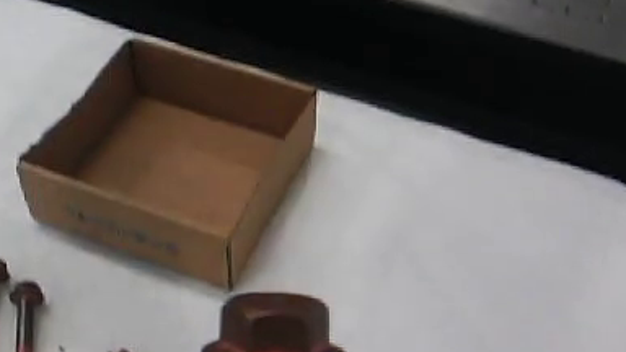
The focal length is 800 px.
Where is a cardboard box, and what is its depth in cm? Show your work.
Position in the image: (129, 228)
Edges: (61, 118), (286, 194)
Apparent span = √((286 − 61)² + (194 − 118)²) = 237 px
Physical span ≈ 16.2 cm
Distance from the camera = focal length × physical span ÷ apparent span = 800 × 16.2 ÷ 237 = 54.7 cm
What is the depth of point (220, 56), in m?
0.687
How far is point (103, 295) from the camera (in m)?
0.504
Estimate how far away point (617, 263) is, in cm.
52.6
